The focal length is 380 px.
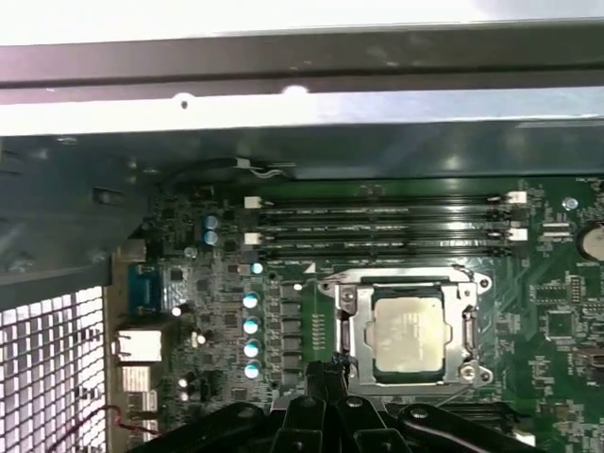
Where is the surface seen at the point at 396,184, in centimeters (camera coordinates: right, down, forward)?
(5.7, -2.8, 22.4)

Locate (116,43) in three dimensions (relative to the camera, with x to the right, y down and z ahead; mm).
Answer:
(-38, -39, 77)

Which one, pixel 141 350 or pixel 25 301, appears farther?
pixel 141 350

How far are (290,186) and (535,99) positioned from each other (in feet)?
0.528

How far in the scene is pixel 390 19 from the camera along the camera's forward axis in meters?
0.074

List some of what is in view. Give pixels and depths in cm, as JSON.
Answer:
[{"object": "cpu", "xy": [408, 334], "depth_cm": 21.7}]

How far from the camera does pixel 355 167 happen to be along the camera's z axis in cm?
19.9

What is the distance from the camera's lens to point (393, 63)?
0.075m

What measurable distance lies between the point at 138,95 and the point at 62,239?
0.079 metres

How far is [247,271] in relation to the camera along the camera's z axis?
0.225 metres

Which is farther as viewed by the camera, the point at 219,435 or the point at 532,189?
the point at 532,189

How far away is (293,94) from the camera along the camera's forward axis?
3.01 inches

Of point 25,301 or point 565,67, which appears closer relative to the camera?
point 565,67

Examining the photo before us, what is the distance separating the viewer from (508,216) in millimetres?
211

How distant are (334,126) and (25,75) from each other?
66 millimetres

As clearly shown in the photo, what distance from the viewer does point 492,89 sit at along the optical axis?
7.5 cm

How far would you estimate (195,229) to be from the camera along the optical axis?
0.229 m

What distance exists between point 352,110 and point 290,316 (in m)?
0.167
